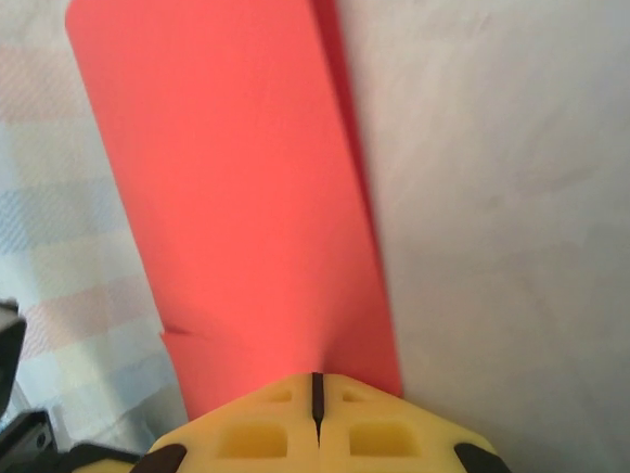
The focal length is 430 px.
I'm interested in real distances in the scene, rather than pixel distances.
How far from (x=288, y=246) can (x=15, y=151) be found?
23.2 cm

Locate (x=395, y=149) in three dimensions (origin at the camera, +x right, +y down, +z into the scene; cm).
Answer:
(1.3, -1.4, 6.9)

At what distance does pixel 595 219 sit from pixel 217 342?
0.10 m

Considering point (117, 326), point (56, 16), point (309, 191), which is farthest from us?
point (117, 326)

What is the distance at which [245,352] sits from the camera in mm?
112

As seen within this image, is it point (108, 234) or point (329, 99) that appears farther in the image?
point (108, 234)

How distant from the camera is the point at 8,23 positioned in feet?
0.64

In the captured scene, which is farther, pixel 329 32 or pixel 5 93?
pixel 5 93

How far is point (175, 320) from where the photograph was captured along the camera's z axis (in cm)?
14.0

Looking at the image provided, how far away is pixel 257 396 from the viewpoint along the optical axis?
0.257ft

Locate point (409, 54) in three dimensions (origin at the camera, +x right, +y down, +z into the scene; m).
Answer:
(0.014, -0.027, 0.064)

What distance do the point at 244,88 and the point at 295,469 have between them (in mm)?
67

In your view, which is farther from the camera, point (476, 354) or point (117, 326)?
point (117, 326)

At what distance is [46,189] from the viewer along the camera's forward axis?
0.708 ft

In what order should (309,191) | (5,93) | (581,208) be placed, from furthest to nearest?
(5,93) → (309,191) → (581,208)

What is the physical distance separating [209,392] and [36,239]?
7.39 inches

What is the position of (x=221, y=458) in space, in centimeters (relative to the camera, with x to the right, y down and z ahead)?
(-1.4, 3.3, 6.2)

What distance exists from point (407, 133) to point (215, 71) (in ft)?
0.15

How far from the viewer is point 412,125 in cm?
6.6

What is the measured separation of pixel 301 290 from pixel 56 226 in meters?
0.18

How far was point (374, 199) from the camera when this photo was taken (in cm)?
7.5

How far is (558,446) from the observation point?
0.06 metres

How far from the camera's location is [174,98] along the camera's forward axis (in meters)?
0.10
